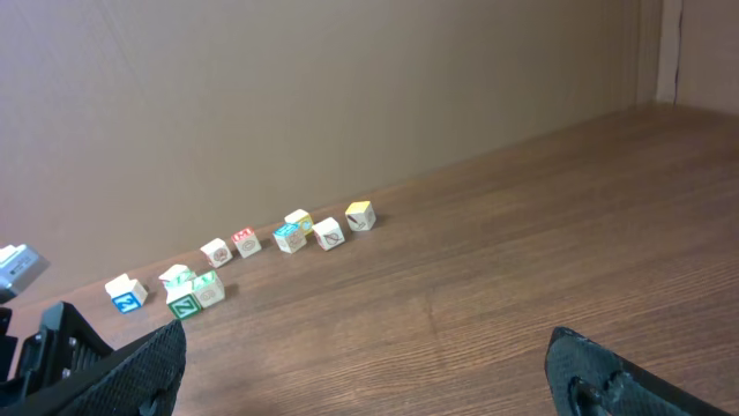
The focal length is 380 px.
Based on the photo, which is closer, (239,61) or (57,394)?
(57,394)

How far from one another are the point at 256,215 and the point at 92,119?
0.903ft

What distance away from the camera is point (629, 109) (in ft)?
2.025

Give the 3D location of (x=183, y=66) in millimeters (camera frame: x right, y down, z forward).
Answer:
(-259, -200, 529)

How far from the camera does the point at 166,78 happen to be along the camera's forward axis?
1.748 ft

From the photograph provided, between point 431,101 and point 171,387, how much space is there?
559mm

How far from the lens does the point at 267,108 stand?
1.853ft

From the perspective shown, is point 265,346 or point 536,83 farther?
point 536,83

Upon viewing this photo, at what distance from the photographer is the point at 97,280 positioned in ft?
2.157

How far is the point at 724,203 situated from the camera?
0.362 m

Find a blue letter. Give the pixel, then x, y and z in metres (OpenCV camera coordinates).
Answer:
[128,298], at (-0.331, 0.128, 0.520)

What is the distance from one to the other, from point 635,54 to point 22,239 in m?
1.037

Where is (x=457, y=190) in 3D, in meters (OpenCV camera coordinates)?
(0.135, -0.025, 0.549)

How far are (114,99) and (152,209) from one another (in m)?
0.177

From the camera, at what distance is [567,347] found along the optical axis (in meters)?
0.086

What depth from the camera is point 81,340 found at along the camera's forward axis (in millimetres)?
259

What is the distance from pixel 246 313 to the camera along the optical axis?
1.439 feet

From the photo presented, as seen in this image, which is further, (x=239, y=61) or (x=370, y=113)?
(x=370, y=113)
